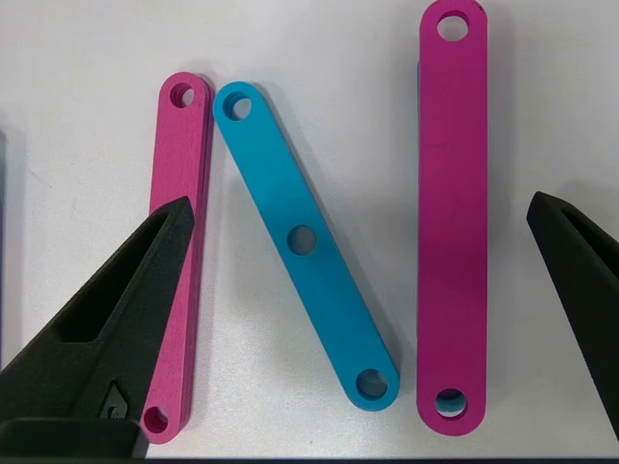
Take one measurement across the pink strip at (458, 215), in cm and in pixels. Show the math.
Real size ≈ 1.9 cm
Edges: (418, 215), (486, 215)
Apparent size = 486 - 418 = 68 px
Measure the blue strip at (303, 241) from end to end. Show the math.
Real size ≈ 11.8 cm
Edges: (228, 84), (383, 408)
Apparent size = sqrt((383 - 228)^2 + (408 - 84)^2) = 359 px
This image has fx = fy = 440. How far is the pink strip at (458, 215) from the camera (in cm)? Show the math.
Depth = focal length * real size / apparent size = 440 * 1.9 / 68 = 12.3 cm
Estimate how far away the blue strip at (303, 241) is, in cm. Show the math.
Depth = focal length * real size / apparent size = 440 * 11.8 / 359 = 14.5 cm
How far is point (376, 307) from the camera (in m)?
0.14
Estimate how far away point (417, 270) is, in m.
0.14
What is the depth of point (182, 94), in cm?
15.7
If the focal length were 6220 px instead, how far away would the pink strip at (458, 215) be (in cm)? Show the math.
Depth = focal length * real size / apparent size = 6220 * 1.9 / 68 = 173.8 cm
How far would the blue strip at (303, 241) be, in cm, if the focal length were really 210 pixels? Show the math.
Depth = focal length * real size / apparent size = 210 * 11.8 / 359 = 6.9 cm
